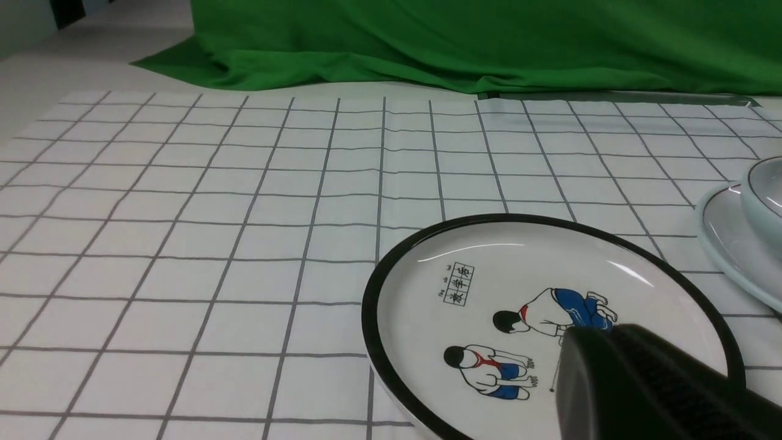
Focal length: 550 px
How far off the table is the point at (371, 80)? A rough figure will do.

0cm

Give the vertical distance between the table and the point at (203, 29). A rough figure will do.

4cm

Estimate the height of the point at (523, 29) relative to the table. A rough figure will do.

6cm

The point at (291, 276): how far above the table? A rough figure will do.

0cm

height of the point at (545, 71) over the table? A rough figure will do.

2cm

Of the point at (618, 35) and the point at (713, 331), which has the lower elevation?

the point at (713, 331)

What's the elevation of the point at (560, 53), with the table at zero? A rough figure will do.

4cm

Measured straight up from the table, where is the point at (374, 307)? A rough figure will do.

2cm

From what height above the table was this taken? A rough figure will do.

23cm

